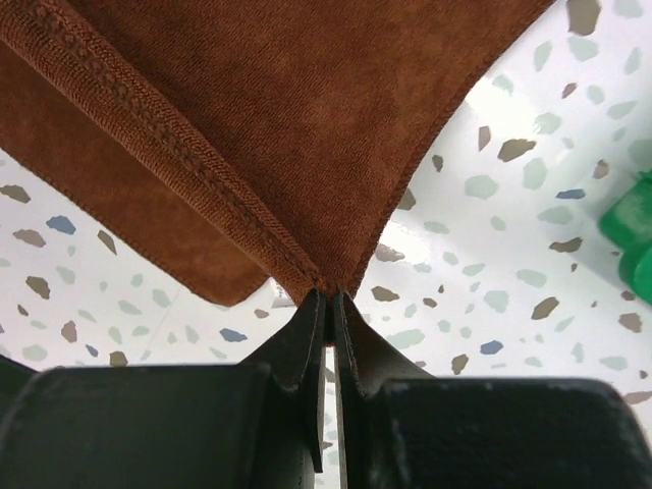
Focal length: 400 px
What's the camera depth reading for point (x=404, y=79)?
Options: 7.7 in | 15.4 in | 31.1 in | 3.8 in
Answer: 7.7 in
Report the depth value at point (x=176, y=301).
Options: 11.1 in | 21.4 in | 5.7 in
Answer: 11.1 in
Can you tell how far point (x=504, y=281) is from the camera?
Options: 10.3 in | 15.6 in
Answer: 10.3 in
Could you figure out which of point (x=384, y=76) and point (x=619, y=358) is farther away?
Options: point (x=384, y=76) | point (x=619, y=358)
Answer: point (x=619, y=358)
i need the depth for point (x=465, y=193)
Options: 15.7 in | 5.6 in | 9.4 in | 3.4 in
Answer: 9.4 in
